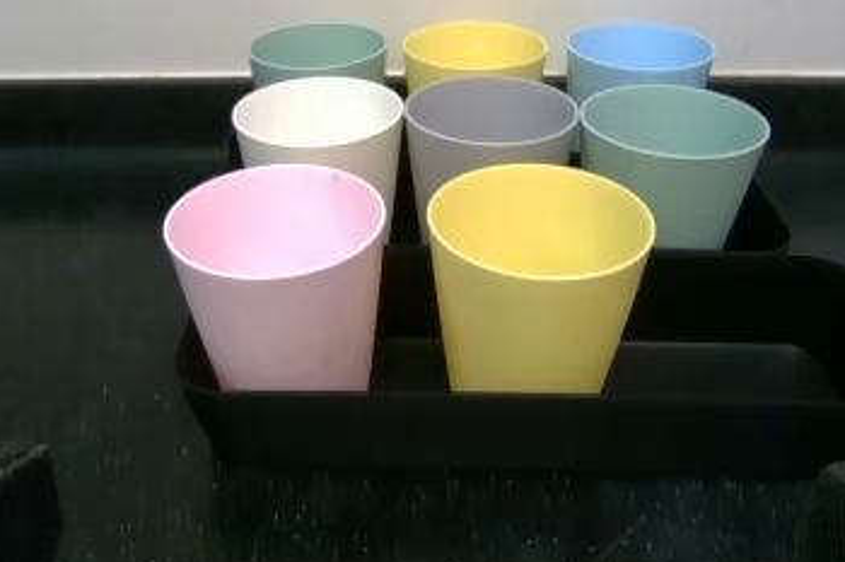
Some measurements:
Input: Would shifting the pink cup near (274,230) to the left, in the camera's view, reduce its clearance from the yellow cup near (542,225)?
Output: No
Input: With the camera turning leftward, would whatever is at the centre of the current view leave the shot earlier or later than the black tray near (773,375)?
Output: Later
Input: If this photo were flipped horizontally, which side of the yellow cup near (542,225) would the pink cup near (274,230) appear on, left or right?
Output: Right
